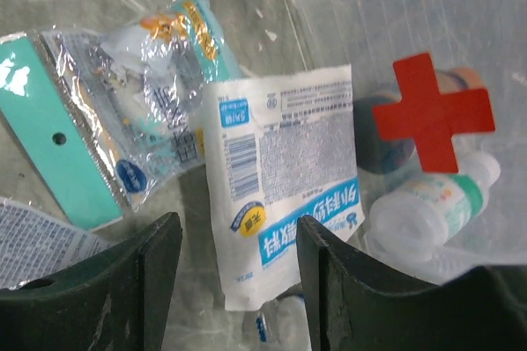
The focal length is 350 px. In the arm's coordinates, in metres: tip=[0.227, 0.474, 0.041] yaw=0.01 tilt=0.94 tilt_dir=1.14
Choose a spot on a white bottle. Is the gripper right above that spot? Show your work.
White bottle: at (414, 219)
Spot straight below the gripper: (236, 214)
Gap right in the image ≈ 0.114 m
Gap up in the image ≈ -0.011 m
Image right, in the arm's axes = (cos(yaw), sin(yaw)) = (cos(0.01), sin(0.01)) = (1.000, 0.010)
Image up, in the arm's axes = (-sin(yaw), cos(yaw)) = (-0.010, 1.000)
Move = gap right · image right + gap up · image up = 0.114 · (1.000, 0.010) + (-0.011) · (-0.010, 1.000) = (0.114, -0.010) m
New position = tip + move = (0.227, 0.474) + (0.114, -0.010) = (0.341, 0.464) m
Length of the move = √(0.114² + (-0.010)²) = 0.114 m
Lined up (within 0.02 m)? 0.114 ≥ 0.02, so no
